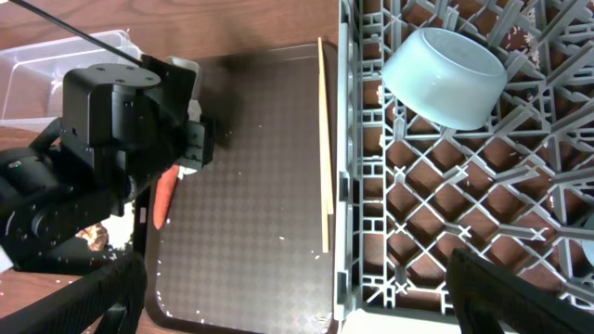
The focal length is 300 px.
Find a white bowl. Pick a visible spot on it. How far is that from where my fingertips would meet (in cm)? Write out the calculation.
Where the fingertips would meet: at (293, 275), depth: about 9.5 cm
White bowl: at (444, 74), depth: about 25.8 cm
Ahead = object depth - fingertip depth = 25.8 - 9.5 = 16.3 cm
Right of the fingertips: about 12.9 cm
Down from the fingertips: about -11.3 cm
Total distance = sqrt(ahead^2 + right^2 + down^2) = sqrt(16.3^2 + 12.9^2 + (-11.3)^2) = 23.7 cm
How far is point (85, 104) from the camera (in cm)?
23.0
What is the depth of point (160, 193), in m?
0.454
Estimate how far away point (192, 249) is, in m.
0.445
